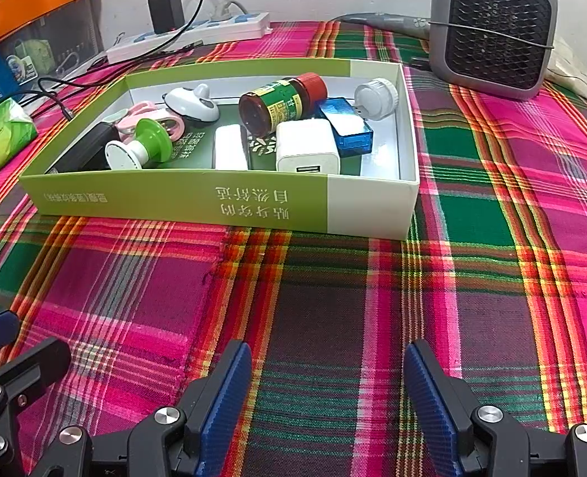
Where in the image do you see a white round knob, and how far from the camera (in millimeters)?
(375,96), 216 millimeters

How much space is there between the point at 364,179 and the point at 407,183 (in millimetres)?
17

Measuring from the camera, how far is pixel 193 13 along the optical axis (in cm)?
50.8

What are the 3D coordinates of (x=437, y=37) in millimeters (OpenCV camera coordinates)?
(124, -184, 251)

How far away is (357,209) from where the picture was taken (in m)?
0.146

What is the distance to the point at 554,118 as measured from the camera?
0.813 feet

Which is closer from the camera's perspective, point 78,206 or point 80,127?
point 78,206

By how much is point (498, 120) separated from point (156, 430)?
0.965 ft

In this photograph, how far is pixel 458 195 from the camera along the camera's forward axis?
0.574ft

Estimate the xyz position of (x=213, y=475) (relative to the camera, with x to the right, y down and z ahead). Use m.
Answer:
(-0.021, 0.056, 0.067)

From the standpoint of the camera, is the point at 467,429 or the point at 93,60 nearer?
the point at 467,429

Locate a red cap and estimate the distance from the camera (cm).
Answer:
[313, 88], 21.6 cm

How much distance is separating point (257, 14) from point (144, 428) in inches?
20.72

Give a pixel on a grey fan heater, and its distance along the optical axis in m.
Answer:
[493,34], 0.223 m

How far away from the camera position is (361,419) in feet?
0.345

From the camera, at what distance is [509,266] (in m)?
0.140

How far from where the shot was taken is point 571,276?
5.18 inches

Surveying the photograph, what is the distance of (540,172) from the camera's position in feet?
0.618

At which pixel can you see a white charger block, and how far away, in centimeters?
[305, 149], 17.4 centimeters

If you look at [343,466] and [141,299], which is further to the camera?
[141,299]

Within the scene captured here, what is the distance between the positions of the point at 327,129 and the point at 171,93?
125 mm
